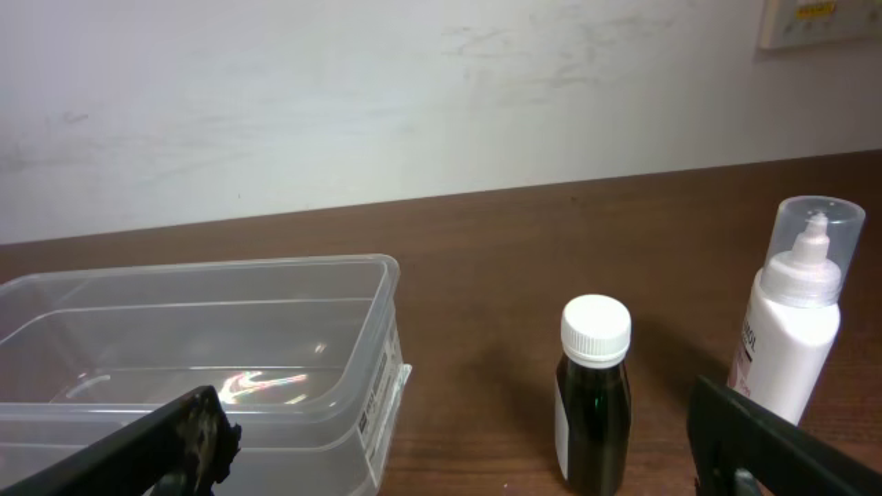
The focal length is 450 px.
Facing the same way as the lens, would the spray bottle seen at (791, 310) be off to your right or left?
1) right
2) left

1

Suppose the photo fades out column by column, beginning on the right. Is the spray bottle seen at (791, 310) gone before the middle of the picture?
1) no
2) yes

2

If the robot turns its camera a little to the right, does the dark bottle seen at (594, 393) move toward the middle of the view?
1) yes
2) no

1

